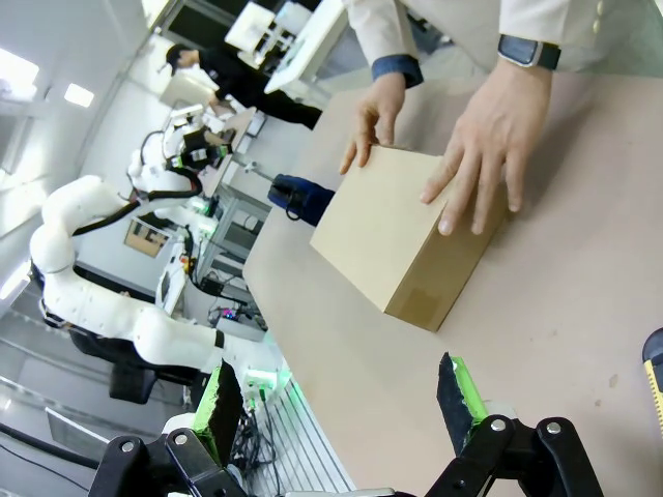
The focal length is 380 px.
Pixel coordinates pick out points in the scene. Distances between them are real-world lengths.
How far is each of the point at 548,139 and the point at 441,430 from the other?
1.156 ft

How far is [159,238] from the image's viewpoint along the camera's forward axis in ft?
9.857

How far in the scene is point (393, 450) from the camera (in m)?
0.405

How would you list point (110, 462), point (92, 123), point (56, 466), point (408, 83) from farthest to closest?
point (92, 123)
point (56, 466)
point (408, 83)
point (110, 462)

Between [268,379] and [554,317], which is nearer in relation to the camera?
[554,317]

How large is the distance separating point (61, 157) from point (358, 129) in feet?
16.482

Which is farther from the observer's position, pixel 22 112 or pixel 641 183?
pixel 22 112

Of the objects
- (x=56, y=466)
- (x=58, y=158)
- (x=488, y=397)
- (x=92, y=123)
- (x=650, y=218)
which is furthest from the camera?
(x=92, y=123)

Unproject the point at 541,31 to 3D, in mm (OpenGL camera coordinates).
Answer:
(195, 210, -265)

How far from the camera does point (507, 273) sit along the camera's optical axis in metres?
0.373

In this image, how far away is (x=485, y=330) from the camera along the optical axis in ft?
1.214

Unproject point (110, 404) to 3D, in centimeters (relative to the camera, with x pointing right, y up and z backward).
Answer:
(-219.5, -145.0, -310.3)

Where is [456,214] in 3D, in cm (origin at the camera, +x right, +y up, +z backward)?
(12.1, 4.2, -35.1)

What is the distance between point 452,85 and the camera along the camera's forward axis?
1.888 ft

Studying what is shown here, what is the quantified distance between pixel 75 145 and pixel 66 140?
57.0cm

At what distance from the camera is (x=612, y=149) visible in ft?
0.981

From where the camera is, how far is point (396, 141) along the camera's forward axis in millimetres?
657

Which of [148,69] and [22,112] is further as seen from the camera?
[148,69]

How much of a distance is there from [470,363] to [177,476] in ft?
1.126

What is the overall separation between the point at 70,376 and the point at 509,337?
4.030 meters

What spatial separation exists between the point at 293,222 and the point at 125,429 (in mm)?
3239

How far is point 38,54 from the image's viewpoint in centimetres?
198.5

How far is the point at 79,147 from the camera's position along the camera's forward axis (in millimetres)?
4493
